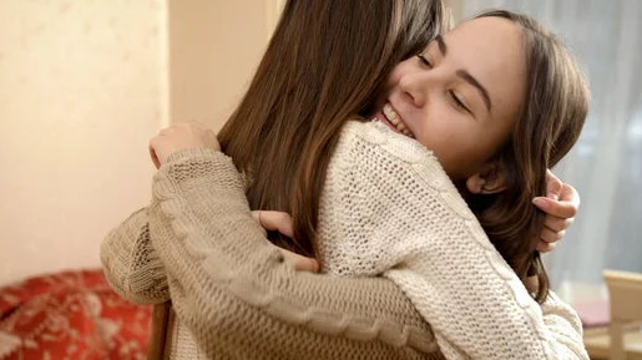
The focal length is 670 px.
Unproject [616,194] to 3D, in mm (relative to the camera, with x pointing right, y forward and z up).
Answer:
(1272, 2867, -64)

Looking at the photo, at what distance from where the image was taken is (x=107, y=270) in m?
0.97

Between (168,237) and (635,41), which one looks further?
(635,41)

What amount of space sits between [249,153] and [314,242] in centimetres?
18

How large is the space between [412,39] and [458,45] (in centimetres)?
8

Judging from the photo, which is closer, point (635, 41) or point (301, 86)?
point (301, 86)

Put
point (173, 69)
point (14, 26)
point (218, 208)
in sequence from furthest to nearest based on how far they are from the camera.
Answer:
point (173, 69), point (14, 26), point (218, 208)

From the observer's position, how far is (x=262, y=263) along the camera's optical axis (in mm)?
691

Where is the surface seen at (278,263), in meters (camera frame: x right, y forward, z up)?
(-0.04, 0.71, -0.09)

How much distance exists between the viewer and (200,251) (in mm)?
696

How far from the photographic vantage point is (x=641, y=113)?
2787mm

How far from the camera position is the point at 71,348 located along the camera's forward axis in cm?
211

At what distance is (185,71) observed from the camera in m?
2.62

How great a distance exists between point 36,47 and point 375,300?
78.2 inches

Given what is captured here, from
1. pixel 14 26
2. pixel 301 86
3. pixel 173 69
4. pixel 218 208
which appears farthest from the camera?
pixel 173 69

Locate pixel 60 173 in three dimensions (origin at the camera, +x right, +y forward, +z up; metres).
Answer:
(-0.95, 2.43, 0.02)

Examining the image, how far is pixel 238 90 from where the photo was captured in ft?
7.92

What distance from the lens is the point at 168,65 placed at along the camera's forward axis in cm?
270

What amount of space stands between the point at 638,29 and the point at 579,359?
7.48 feet

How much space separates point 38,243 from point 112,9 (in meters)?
0.91

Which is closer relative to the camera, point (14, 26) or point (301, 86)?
point (301, 86)

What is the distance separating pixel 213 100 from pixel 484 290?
1.91m

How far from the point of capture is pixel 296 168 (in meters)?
0.86
